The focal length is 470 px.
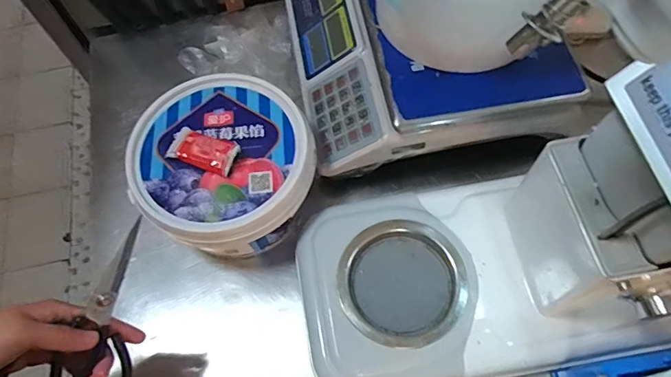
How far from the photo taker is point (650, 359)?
1.478ft

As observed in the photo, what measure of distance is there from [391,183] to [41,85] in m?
1.573

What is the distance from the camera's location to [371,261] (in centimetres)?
53.2

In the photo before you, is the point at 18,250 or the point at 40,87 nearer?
the point at 18,250

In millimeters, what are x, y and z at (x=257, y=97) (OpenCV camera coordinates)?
(-92, -108, 555)

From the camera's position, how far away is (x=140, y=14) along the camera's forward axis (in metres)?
0.756

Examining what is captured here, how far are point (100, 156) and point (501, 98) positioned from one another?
0.524 metres

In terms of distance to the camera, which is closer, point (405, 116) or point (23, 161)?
point (405, 116)

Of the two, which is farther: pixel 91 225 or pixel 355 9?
pixel 91 225

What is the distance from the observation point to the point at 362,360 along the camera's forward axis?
19.35 inches

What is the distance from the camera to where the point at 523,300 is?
1.617 ft

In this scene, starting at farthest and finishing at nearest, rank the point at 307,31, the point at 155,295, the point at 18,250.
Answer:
the point at 18,250, the point at 307,31, the point at 155,295

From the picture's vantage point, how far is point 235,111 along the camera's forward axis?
1.783 ft

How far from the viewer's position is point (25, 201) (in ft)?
4.690

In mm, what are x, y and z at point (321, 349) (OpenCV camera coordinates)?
(-15, 173, 504)

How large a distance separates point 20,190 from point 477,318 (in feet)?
5.026

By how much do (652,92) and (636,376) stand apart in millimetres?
290

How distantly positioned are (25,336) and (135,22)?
56.6 cm

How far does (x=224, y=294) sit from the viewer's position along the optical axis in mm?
566

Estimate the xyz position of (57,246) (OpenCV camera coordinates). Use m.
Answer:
(-0.821, 0.172, 1.387)

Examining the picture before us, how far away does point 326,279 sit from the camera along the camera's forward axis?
1.720 feet

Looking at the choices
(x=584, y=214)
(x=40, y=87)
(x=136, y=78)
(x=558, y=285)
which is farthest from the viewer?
(x=40, y=87)

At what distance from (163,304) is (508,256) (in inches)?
15.90
